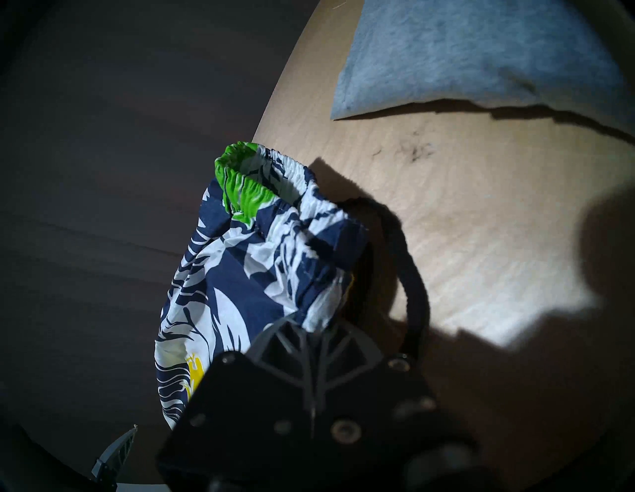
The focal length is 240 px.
1. depth from camera for the spot at [168, 164]
Reply in plain English.
The depth at the spot at [168, 164] is 0.750 m.
2. Which is more close to camera, the spot at [126, 192] or the spot at [138, 327]? Reply in plain English.
Of the spot at [138, 327] and the spot at [126, 192], the one nearer the lens is the spot at [126, 192].
3. Figure out whether the spot at [81, 158] or the spot at [325, 79] is nearer the camera. Reply in plain English.
Between the spot at [325, 79] and the spot at [81, 158], the one that comes first in depth is the spot at [325, 79].
4. Distance of the spot at [301, 328] from camera < 0.2 m?
Yep
5. what is distance of the spot at [97, 131] to the camera
Reply in plain English.
The camera is separated from the spot at [97, 131] by 0.608 m.
6. Length of the straight line joining the spot at [138, 327] and the spot at [301, 328]? Reply in plain English.
The direct distance between the spot at [138, 327] and the spot at [301, 328] works out to 1.310 m.
7. Distance of the spot at [81, 158] relative to the spot at [126, 192]? Reply in plain English.
The spot at [126, 192] and the spot at [81, 158] sit about 0.182 m from each other.
